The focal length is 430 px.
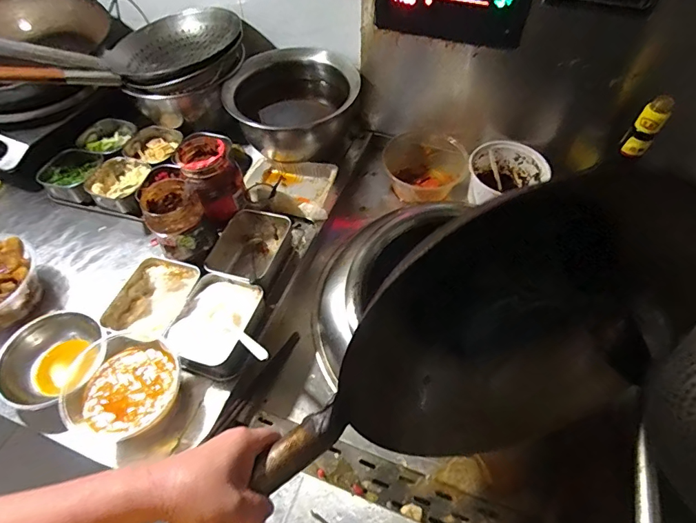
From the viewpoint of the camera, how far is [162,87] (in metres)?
0.802

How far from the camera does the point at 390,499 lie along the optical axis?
559 millimetres

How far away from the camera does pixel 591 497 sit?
20.14 inches

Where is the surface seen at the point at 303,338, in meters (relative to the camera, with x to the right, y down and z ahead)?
(-0.072, 0.125, 0.691)

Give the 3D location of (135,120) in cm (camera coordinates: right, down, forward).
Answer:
(-44.5, -29.5, 89.3)

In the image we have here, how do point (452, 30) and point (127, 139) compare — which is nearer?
point (452, 30)

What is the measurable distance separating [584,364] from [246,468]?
40.7 cm

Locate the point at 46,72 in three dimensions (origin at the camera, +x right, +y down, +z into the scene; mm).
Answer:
(-506, -317, 714)

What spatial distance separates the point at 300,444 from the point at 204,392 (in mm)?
269

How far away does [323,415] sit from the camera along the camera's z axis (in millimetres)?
395

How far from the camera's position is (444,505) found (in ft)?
1.818

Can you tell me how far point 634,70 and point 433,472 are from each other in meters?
0.728

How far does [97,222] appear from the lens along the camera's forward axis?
2.603ft

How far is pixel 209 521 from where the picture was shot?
0.329 m

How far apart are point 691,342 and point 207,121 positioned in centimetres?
94.9

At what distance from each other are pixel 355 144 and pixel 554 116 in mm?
404

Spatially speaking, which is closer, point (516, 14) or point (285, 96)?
point (516, 14)

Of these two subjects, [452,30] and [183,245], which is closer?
[183,245]

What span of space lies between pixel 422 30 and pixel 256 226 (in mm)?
451

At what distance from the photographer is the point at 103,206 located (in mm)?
798

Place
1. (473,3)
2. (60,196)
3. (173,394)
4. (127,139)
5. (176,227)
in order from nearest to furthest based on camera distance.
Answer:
1. (173,394)
2. (176,227)
3. (473,3)
4. (60,196)
5. (127,139)

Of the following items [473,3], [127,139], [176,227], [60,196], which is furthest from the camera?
[127,139]

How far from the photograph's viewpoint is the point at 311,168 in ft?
2.803
